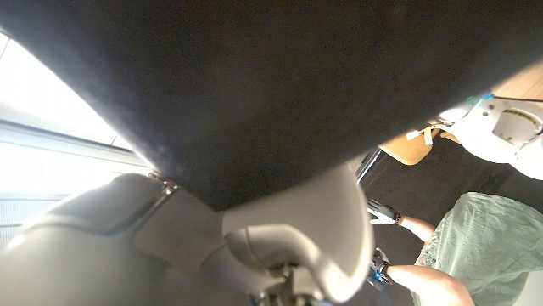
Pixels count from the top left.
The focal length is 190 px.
Operator: Looking at this photo, what's the depth of point (56, 145)?
Robot: 1.46 m
Operator: Tell me whether point (403, 217) is closer to the camera than point (63, 194).
Robot: no
Operator: I'm checking: point (479, 279) further than 0.52 m from the camera?
Robot: yes
Operator: Find the distance between point (54, 183) and point (403, 217).
Robot: 2.58 m
Operator: point (54, 183) vs point (377, 218), which is further away
Robot: point (377, 218)
Operator: Quick check: how far is point (63, 194) from point (479, 279)?
Robot: 2.39 m
Operator: How far away does point (47, 180) sit from the point where this was shot?
Robot: 1.20 m
